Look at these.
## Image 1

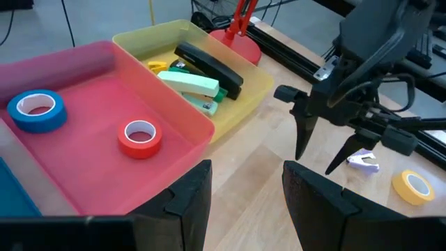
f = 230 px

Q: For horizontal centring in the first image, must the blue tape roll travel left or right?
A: right
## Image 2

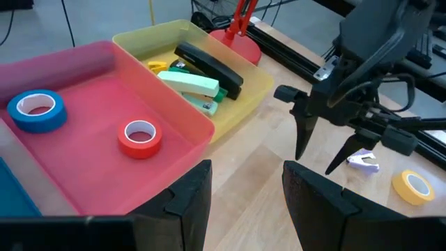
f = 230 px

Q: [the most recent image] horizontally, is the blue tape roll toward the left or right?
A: left
